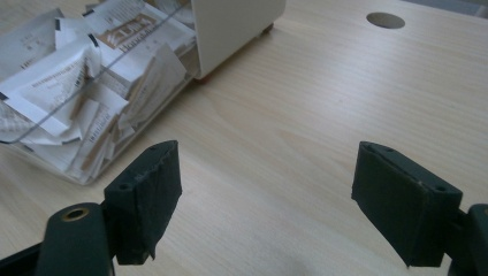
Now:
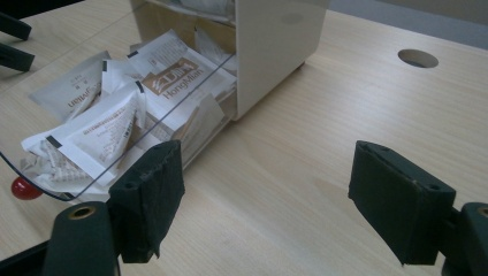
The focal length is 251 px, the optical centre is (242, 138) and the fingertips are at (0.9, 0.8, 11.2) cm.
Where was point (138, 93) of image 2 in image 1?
[92, 47]
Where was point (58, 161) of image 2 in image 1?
[4, 113]
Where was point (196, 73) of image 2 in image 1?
[154, 27]
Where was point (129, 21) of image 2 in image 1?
out of view
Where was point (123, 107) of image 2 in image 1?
[76, 61]
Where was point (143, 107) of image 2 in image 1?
[97, 60]
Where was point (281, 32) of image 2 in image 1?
out of view
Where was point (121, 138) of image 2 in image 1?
[72, 87]
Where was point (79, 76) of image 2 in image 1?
[30, 35]
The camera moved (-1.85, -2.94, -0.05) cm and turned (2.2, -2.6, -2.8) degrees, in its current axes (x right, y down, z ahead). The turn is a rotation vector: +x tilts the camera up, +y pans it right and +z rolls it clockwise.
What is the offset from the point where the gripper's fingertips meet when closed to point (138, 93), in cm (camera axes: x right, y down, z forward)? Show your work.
Match in image 1: (92, 47)
Lens distortion: small
With the camera's turn undone = (92, 47) rotated by (-2.2, 2.6, 2.8) degrees = (113, 53)
Shift in y = 53 − 93 = -40 px
Pixels from centre = 53 − 138 = -85 px
Depth = (focal length × move down − pixels from centre × move ahead) ÷ shift = (251 × (-2.94) − (-85) × (-0.05)) ÷ (-40) = (-737.94 − 4.25) ÷ (-40) = -742.19 ÷ (-40) = 18.6 cm
Right of the camera = (x − centre x) × depth ÷ focal length = (138 − 242) × 18.6 ÷ 251 = -7.7 cm
Down from the camera = (y − centre y) × depth ÷ focal length = (93 − 138) × 18.6 ÷ 251 = -3.3 cm
From the fingertips = (right, down, depth) − fingertips = (-7.7, -3.3, 18.6) − (0.9, 0.8, 11.2) = (-8.6, -4.1, 7.4) cm
Would the fingertips close on that exact spot? no
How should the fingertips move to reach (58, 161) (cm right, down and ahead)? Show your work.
Match in image 1: (4, 113)
Lens distortion: small
With the camera's turn undone = (4, 113) rotated by (-2.2, 2.6, 2.8) degrees = (27, 113)
Shift in y = 113 − 161 = -48 px
Pixels from centre = 113 − 138 = -25 px
Depth = (focal length × move down − pixels from centre × move ahead) ÷ shift = (251 × (-2.94) − (-25) × (-0.05)) ÷ (-48) = (-737.94 − 1.25) ÷ (-48) = -739.19 ÷ (-48) = 15.4 cm
Right of the camera ≈ -11.5 cm
Down from the camera ≈ 1.4 cm
From the fingertips = (right, down, depth) − fingertips = (-11.5, 1.4, 15.4) − (0.9, 0.8, 11.2) = (-12.4, 0.6, 4.2) cm
Would the fingertips close on that exact spot? no
